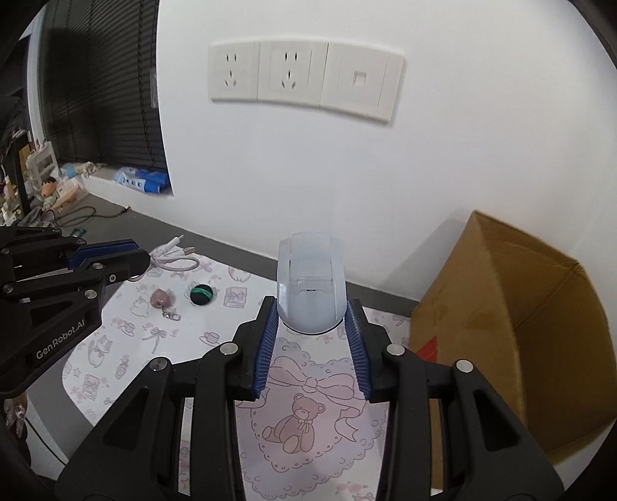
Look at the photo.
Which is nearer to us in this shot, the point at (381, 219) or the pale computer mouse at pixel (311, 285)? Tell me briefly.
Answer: Should be the pale computer mouse at pixel (311, 285).
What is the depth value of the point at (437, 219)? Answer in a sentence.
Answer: The depth is 11.8 inches.
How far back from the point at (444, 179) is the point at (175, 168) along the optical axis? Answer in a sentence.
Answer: It's 5.0 inches deeper.
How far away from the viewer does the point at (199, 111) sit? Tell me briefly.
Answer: Depth: 11.8 inches.
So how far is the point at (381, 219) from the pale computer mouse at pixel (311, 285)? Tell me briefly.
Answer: ~9.4 inches
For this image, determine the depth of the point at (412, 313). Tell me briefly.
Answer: 14.9 inches or so.
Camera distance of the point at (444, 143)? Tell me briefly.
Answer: 9.2 inches or so.
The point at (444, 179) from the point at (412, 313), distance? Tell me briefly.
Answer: roughly 9.2 inches
